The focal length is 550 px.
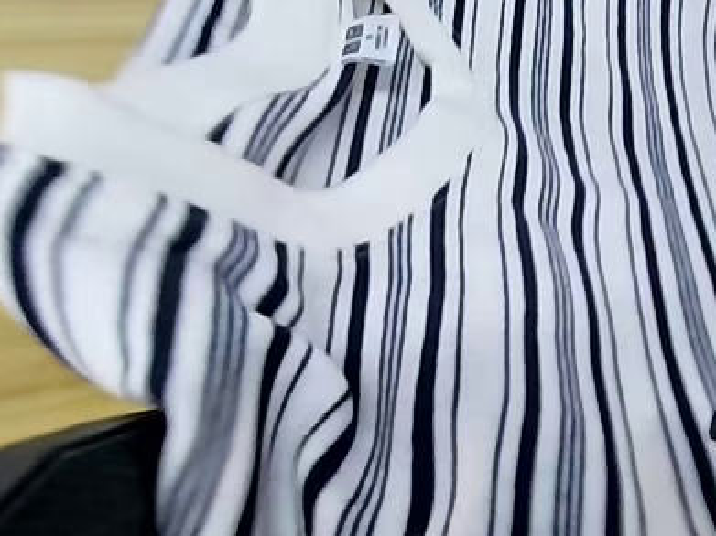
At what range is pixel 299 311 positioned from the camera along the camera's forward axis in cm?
12.3

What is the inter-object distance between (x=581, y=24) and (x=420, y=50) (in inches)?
2.67

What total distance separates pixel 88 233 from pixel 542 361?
93 millimetres

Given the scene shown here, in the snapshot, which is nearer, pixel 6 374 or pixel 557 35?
pixel 6 374

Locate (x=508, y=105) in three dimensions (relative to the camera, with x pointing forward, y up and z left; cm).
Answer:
(17.5, 5.0, -4.7)

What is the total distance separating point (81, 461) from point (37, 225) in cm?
4.6

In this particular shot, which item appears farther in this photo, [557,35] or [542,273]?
[557,35]

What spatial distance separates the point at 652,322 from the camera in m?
0.136

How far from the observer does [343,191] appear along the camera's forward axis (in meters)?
0.147

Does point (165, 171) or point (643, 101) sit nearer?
point (165, 171)

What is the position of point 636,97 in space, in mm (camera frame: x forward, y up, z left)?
(189, 58, -95)

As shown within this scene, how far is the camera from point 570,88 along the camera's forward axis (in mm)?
185

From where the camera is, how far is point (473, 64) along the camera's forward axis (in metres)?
0.183

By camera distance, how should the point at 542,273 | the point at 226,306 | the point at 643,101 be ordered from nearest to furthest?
the point at 226,306 → the point at 542,273 → the point at 643,101

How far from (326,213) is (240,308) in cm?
5.0

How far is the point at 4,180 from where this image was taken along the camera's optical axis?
107mm

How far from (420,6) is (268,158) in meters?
0.084

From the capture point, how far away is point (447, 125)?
16.4 centimetres

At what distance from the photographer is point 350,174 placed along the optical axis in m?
0.151

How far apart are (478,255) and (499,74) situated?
0.074m

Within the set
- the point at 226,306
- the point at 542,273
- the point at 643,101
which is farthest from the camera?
the point at 643,101

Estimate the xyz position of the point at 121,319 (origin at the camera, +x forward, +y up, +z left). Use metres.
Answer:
(0.093, -0.009, 0.036)

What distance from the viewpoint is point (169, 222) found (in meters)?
0.110
